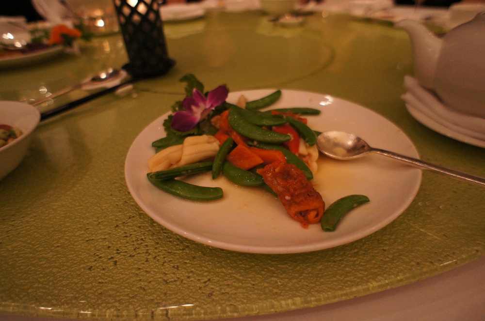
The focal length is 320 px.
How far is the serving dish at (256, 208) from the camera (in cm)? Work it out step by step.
Edges: (133, 199), (414, 144)
Actual size parallel to the image plane ≈ 28.7 cm
Size in pixels = √((414 - 133)² + (199 - 144)²) = 286 px
Distance from the camera = focal length · actual size / size in pixels = 320 · 28.7 / 286 = 32.1 cm
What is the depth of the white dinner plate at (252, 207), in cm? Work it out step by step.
Edges: (135, 202), (415, 146)
Actual size parallel to the image plane ≈ 28.6 cm
Size in pixels = √((415 - 135)² + (202 - 146)²) = 286 px
Distance from the camera = focal length · actual size / size in pixels = 320 · 28.6 / 286 = 32.0 cm
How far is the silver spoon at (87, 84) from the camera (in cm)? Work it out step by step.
Edges: (36, 106), (122, 69)
Actual size parallel to the image plane ≈ 14.1 cm
Size in pixels = √((122 - 36)² + (106 - 69)²) = 94 px
Distance from the camera = focal length · actual size / size in pixels = 320 · 14.1 / 94 = 48.0 cm
